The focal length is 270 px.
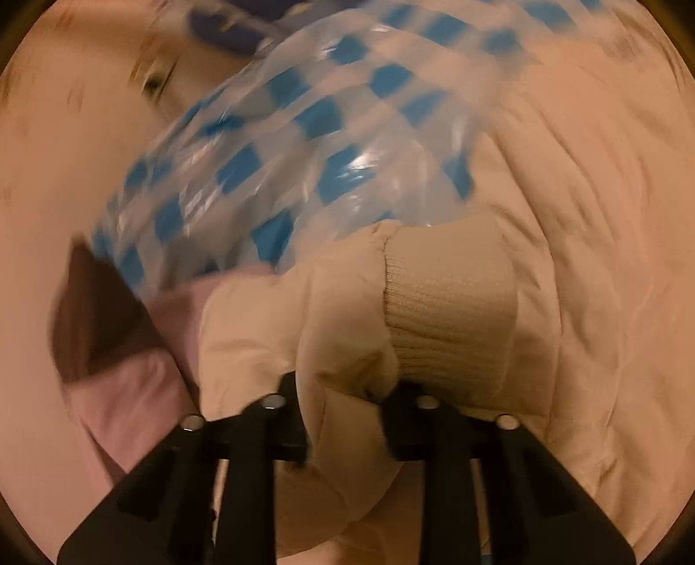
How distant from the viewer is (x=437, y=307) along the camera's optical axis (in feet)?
0.252

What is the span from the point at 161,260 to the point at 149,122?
2.471 ft

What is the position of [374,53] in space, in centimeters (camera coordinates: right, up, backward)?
(3.4, 28.6, -24.9)

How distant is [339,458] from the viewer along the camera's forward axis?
0.070 metres

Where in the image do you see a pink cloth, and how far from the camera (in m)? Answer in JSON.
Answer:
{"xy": [129, 413], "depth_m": 0.119}

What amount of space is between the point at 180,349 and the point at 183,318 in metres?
0.026

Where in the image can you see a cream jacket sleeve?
(304, 330)

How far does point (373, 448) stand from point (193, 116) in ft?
1.408

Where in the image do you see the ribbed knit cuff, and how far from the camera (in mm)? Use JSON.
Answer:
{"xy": [449, 304], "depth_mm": 76}

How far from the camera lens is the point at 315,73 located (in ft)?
0.916

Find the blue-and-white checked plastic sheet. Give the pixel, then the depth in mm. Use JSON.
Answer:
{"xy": [304, 128], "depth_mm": 262}

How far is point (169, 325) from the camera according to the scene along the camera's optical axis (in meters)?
0.186

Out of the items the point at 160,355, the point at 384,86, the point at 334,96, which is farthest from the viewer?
the point at 334,96

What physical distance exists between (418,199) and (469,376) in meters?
0.119

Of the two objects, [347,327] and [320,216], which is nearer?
[347,327]

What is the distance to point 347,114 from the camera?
9.31 inches

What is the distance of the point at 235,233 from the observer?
25.5 cm

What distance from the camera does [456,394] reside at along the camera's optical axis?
8.7cm

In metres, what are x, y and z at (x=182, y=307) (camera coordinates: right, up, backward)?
(-0.135, -0.021, -0.193)

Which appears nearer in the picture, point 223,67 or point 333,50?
point 333,50

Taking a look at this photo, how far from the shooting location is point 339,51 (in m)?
0.279
